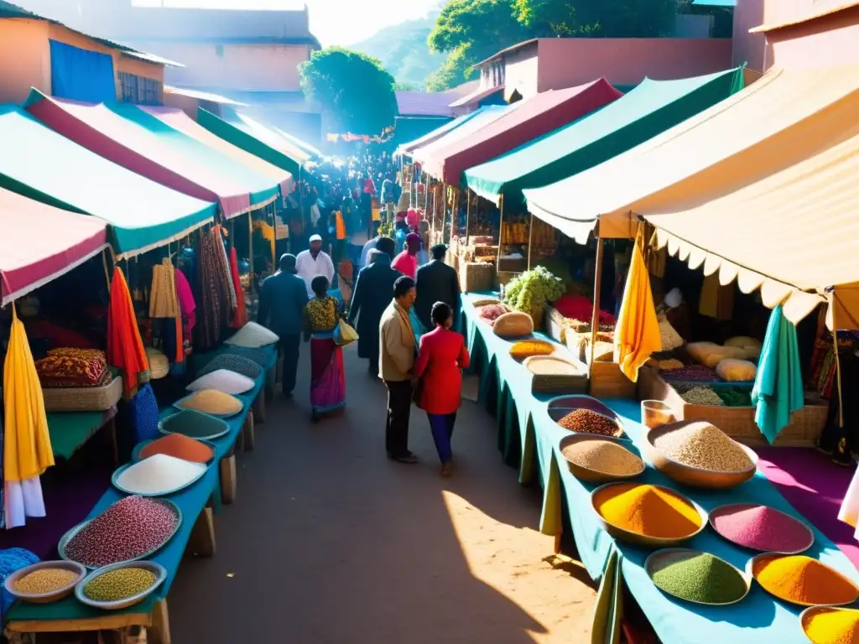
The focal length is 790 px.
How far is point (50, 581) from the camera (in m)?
3.791
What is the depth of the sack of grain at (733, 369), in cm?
577.7
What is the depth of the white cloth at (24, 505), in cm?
430.9
